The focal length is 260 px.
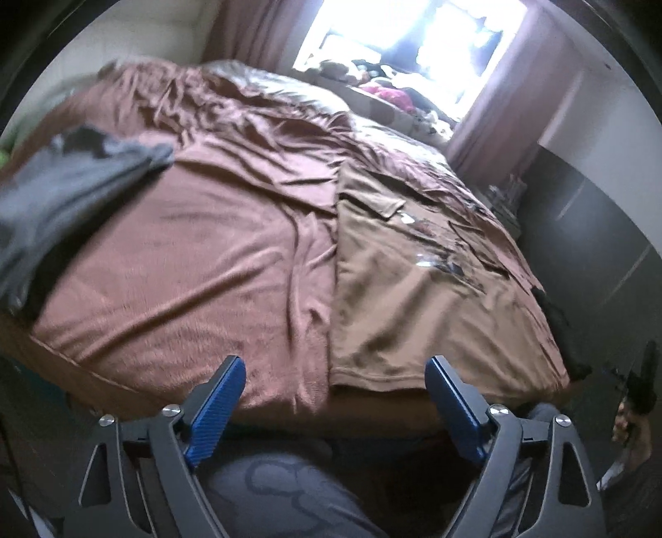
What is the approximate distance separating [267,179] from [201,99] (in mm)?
478

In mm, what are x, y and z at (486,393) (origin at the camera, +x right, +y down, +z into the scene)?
(207, 143, 273)

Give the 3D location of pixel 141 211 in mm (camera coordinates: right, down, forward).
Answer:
(-246, -97, 252)

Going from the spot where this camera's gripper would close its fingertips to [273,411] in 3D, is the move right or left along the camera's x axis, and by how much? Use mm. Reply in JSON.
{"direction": "left", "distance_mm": 46}

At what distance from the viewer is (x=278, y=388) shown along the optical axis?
0.190 m

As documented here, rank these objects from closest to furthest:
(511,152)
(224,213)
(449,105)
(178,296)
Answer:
(178,296) < (224,213) < (511,152) < (449,105)

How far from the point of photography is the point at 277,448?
16.7 cm

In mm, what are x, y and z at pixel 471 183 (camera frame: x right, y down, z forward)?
(1094, -807, 1673)

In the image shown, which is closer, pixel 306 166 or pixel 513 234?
pixel 306 166

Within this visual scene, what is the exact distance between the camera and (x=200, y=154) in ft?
1.345

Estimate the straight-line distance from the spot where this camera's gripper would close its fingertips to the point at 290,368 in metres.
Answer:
0.091

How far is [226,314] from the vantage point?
21.7 cm

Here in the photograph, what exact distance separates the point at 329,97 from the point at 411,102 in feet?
2.858

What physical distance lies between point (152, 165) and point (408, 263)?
0.416 m

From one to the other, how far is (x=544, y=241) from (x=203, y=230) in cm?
208.1

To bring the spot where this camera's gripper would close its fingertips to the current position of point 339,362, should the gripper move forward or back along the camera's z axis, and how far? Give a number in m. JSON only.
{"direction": "forward", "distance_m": 0.089}

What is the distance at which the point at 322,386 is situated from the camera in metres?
0.209

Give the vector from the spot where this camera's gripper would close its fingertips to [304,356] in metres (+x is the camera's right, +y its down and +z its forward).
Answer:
(-0.024, 0.028, 0.090)

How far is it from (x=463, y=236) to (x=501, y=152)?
1544mm

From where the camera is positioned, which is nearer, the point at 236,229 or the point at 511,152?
the point at 236,229

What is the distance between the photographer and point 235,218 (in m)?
0.316

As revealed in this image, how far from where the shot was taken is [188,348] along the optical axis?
17.7 cm

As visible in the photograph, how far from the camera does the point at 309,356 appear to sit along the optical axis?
8.80 inches

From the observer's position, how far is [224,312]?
217 mm

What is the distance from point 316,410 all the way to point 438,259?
14.68 inches

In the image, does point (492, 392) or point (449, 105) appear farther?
point (449, 105)

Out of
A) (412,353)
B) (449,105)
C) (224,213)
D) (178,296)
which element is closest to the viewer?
(178,296)
